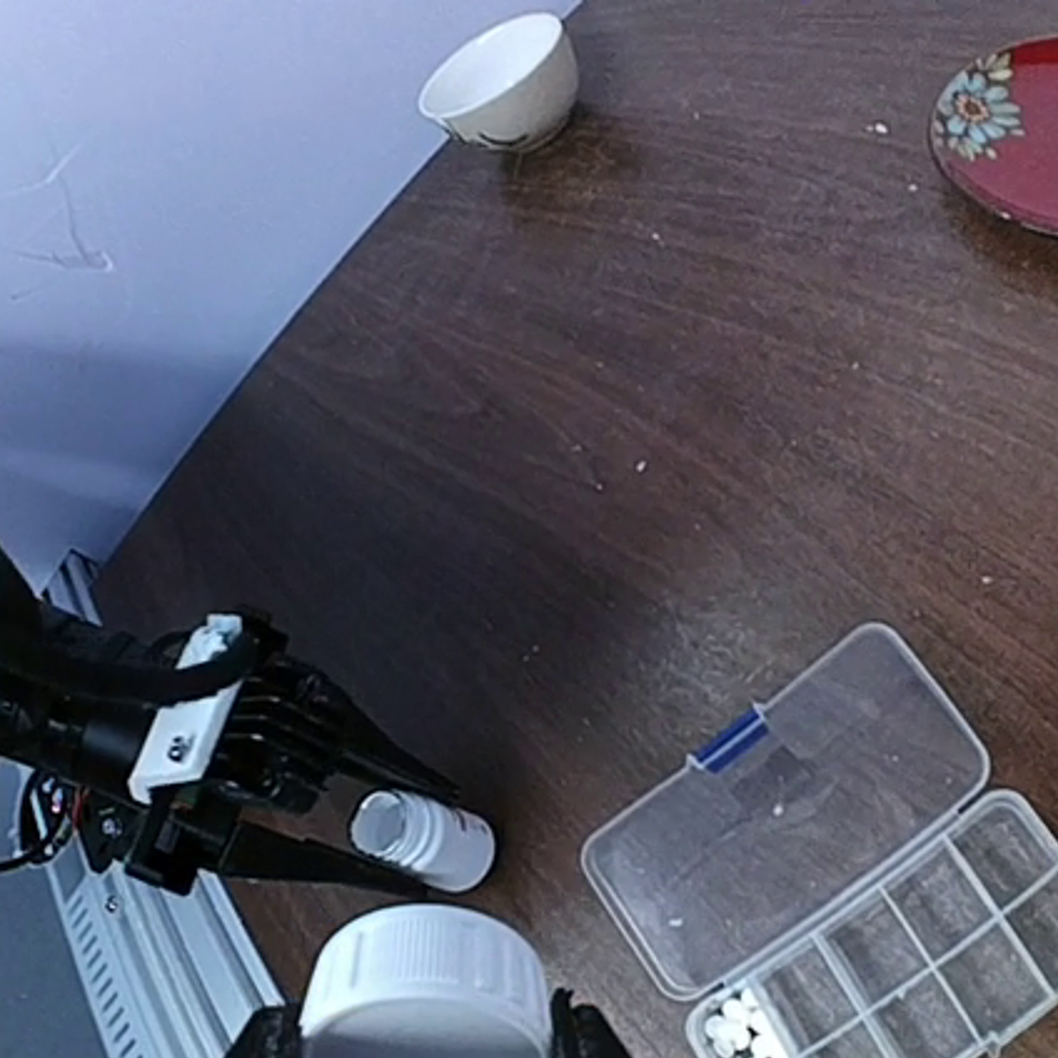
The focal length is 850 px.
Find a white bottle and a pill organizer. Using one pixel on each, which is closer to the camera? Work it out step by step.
White bottle: at (415, 834), depth: about 29.0 cm
Pill organizer: at (832, 872), depth: about 24.3 cm
Comparison: 24.3 < 29.0
Answer: pill organizer
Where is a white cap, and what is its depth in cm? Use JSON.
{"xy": [427, 1016], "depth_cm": 7.9}
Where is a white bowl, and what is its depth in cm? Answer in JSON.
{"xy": [505, 93], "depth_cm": 47.1}
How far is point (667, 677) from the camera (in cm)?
31.3
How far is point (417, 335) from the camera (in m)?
0.513
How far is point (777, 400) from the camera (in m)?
0.332
